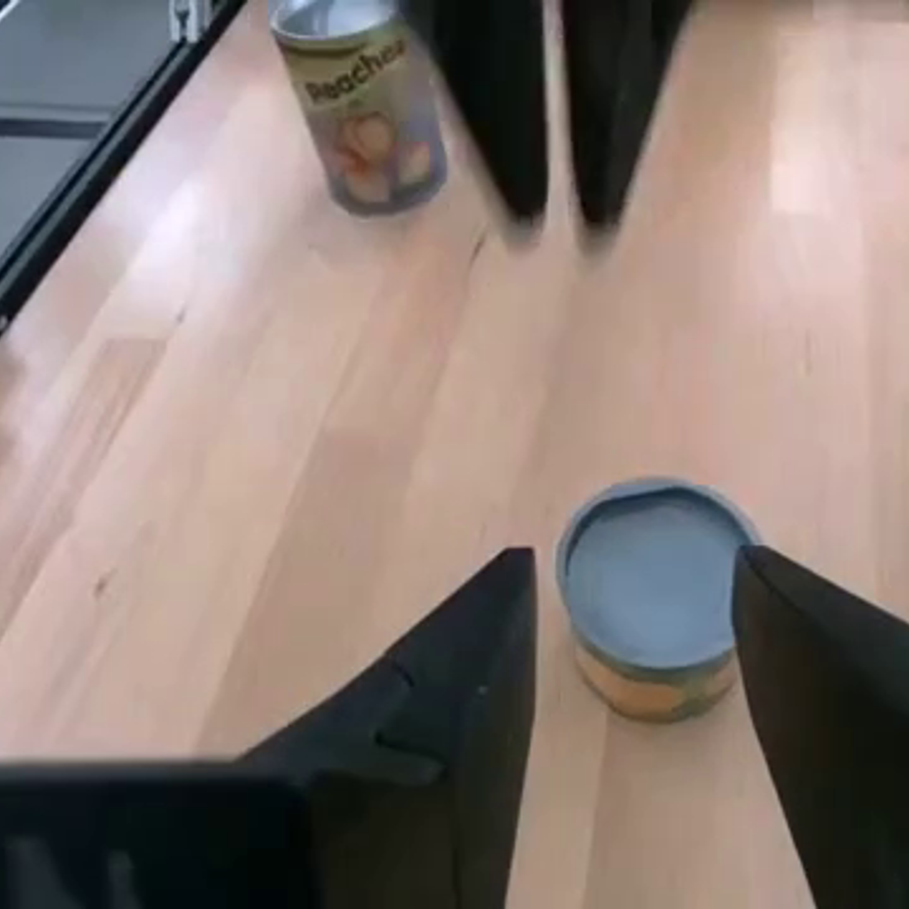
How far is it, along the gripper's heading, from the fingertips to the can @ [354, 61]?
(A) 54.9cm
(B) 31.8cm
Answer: B
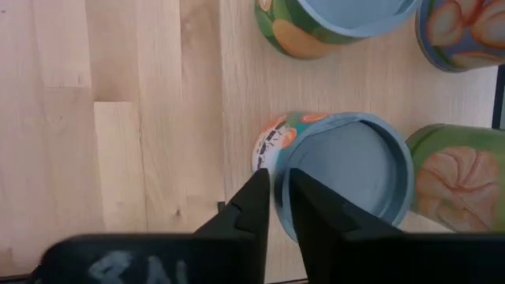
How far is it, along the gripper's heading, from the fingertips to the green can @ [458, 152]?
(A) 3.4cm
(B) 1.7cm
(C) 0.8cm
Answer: A
